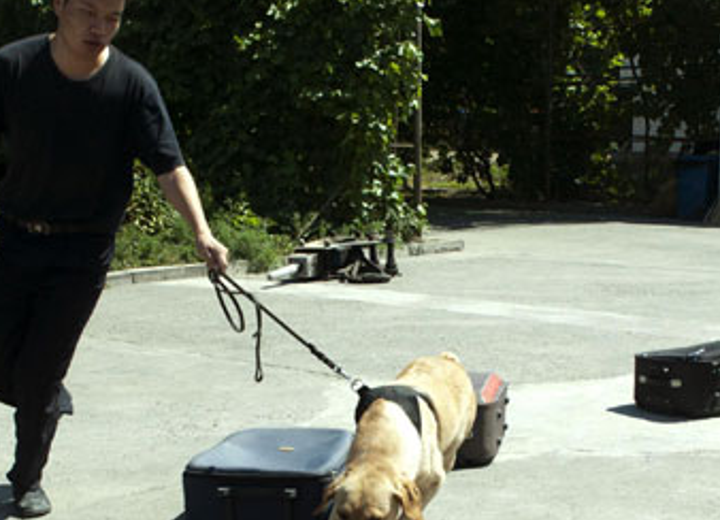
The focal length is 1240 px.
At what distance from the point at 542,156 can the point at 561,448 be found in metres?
17.8

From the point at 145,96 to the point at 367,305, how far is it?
20.5 feet

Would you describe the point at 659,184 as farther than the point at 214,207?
Yes

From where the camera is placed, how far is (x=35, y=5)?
16.0m

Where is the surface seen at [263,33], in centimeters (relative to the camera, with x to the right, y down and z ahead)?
(-121, -284, 1558)

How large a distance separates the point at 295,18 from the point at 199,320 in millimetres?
6303

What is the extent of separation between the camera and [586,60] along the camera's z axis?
75.8 ft

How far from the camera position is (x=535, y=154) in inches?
925

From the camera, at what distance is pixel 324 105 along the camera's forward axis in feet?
50.4

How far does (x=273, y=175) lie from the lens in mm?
15638

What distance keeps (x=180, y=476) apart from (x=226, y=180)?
1040 centimetres

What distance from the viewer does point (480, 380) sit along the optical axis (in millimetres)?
6009

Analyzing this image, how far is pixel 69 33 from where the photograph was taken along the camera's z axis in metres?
4.73

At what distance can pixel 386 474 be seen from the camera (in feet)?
13.6

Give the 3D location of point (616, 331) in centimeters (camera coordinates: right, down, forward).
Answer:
(195, 54, 936)

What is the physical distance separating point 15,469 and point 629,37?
1937 cm

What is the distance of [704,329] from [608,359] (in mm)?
1471

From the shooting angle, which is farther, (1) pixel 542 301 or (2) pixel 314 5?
(2) pixel 314 5

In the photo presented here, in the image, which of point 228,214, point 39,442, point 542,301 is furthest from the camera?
point 228,214

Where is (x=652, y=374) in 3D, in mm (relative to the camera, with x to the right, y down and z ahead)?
(1617, 629, 6786)

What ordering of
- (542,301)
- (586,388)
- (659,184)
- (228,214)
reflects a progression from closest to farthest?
(586,388)
(542,301)
(228,214)
(659,184)

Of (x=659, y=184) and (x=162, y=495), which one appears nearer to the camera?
(x=162, y=495)

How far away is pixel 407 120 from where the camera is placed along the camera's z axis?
16937 millimetres
